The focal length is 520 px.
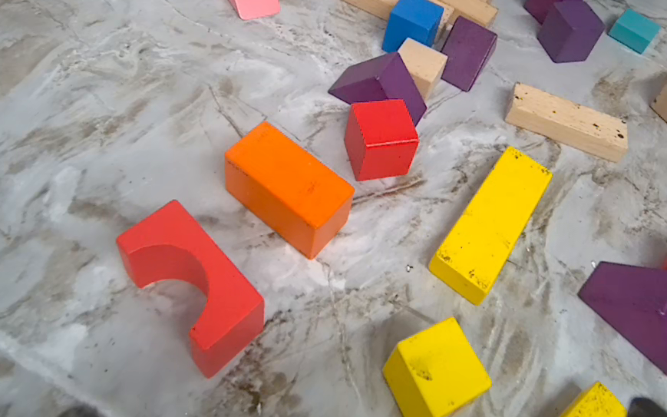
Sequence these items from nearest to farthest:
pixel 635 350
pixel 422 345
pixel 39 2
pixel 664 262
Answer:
pixel 422 345
pixel 635 350
pixel 664 262
pixel 39 2

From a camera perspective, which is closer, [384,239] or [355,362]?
[355,362]

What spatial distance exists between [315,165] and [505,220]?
99 mm

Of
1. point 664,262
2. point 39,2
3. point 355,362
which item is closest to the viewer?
point 355,362

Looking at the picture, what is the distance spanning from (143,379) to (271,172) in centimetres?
9.0

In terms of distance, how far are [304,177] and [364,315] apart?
63 millimetres

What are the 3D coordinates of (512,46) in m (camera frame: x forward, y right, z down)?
(0.358, 0.131, -0.111)

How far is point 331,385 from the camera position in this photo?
221 millimetres

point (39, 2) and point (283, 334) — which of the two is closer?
point (283, 334)

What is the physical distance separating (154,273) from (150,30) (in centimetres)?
15.7

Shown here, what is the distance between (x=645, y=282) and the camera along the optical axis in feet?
0.797

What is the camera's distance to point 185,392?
0.212 meters

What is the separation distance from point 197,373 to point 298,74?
0.170 meters

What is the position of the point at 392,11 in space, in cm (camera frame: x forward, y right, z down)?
(31.6, 3.8, -11.8)

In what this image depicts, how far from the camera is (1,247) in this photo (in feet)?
0.759

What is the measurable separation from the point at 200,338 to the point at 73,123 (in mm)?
141

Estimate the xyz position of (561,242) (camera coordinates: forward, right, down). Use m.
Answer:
(0.273, 0.122, 0.016)

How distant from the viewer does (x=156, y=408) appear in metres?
0.208

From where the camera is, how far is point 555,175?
297 millimetres

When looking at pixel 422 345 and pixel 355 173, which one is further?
pixel 355 173

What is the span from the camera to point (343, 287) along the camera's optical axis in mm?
242

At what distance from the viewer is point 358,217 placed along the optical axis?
0.263 metres

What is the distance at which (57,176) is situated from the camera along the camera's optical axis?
252 millimetres
